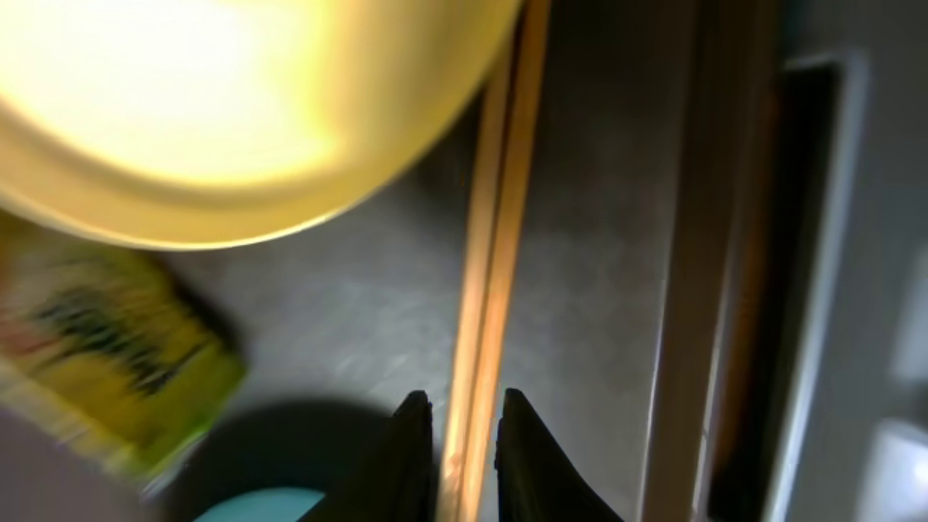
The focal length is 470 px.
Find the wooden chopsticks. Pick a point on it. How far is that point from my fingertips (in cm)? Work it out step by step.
Where the fingertips would meet: at (458, 431), depth: about 9.5 cm
Wooden chopsticks: at (492, 247), depth: about 14.5 cm
Forward = object depth - fingertip depth = 14.5 - 9.5 = 5.0 cm
Right of the fingertips: about 1.0 cm
Down from the fingertips: about -3.8 cm
Distance = sqrt(forward^2 + right^2 + down^2) = sqrt(5.0^2 + 1.0^2 + (-3.8)^2) = 6.4 cm
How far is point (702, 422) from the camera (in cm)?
15.4
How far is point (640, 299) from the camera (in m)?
0.148
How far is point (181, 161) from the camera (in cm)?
13.7
